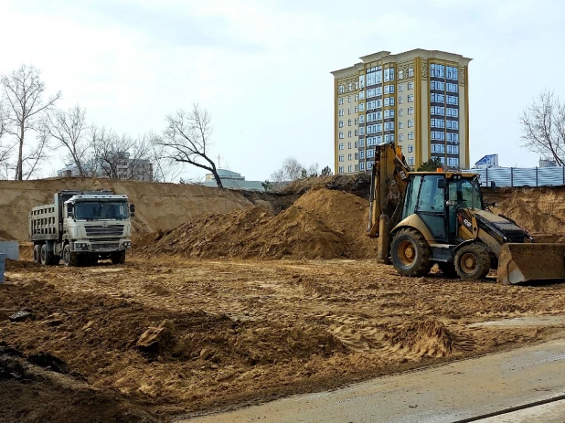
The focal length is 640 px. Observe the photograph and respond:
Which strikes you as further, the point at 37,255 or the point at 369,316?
the point at 37,255

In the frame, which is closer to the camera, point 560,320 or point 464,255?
point 560,320

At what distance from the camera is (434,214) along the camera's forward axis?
51.3 ft

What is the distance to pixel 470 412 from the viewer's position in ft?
17.4

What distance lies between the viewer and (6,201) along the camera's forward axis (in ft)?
121

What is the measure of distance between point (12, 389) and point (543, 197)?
28.8 meters

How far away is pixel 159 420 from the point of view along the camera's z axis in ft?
17.4

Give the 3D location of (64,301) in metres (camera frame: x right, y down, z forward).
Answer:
(-4.12, 1.71, 12.02)

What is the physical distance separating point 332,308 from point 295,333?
3.18m

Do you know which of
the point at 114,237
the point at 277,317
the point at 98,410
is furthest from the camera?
the point at 114,237

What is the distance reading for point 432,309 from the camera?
11.2 metres

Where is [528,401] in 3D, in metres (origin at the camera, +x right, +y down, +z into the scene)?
(2.15, 1.66, 5.56)

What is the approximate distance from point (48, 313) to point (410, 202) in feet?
31.0

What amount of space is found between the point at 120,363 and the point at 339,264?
15345 millimetres

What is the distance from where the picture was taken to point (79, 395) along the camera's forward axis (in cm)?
553

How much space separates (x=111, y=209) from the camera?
21969mm

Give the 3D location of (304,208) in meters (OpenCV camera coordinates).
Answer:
(1.02, -0.12, 28.89)

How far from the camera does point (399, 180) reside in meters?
17.5

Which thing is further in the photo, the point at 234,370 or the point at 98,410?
the point at 234,370

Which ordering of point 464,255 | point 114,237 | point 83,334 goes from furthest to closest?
1. point 114,237
2. point 464,255
3. point 83,334

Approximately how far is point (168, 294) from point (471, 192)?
7680mm

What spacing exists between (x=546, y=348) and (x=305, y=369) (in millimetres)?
2983

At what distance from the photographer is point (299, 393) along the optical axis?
19.7ft
